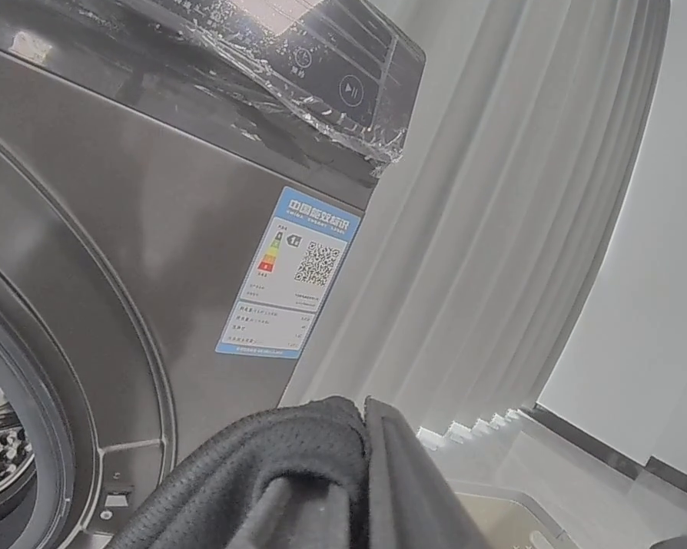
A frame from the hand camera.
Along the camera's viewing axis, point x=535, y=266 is 148.9 centimetres out.
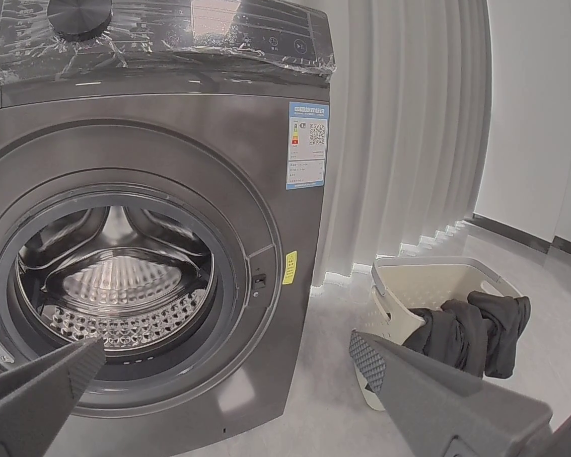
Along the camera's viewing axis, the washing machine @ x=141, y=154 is 22.7 centimetres out.
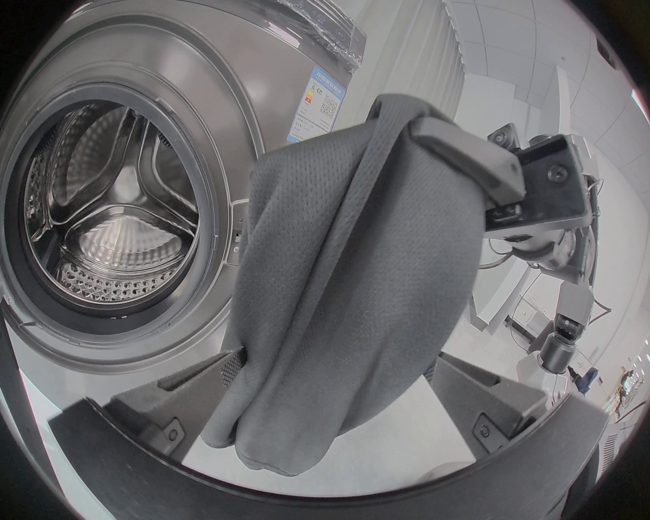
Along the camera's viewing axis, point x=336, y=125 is 22.2 centimetres out.
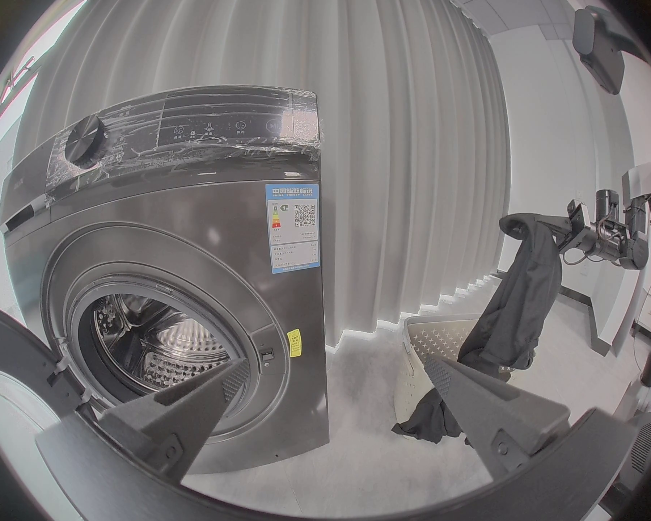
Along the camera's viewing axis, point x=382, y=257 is 84.0 centimetres out.
